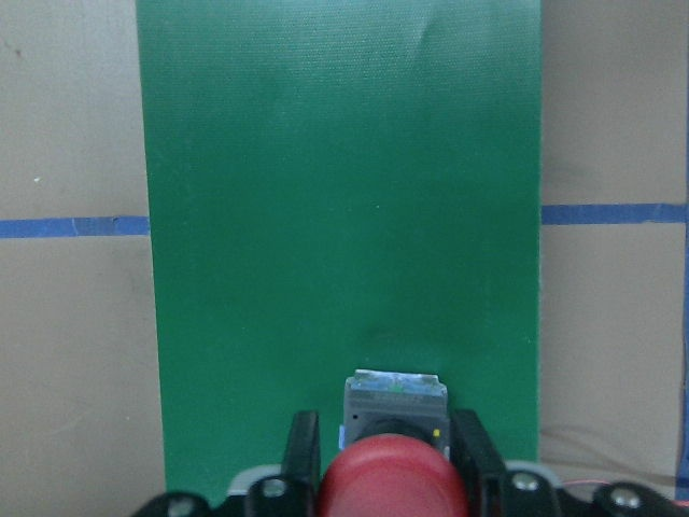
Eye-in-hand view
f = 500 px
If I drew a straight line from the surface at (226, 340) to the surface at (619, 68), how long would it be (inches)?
8.9
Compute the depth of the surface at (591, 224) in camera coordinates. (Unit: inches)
10.0
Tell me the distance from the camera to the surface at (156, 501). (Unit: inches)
4.1
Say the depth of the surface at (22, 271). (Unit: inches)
10.9
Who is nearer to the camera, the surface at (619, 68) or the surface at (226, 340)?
surface at (226, 340)
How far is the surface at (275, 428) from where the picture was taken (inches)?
7.8
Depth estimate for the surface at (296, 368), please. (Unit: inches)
7.7
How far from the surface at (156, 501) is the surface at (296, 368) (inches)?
3.7
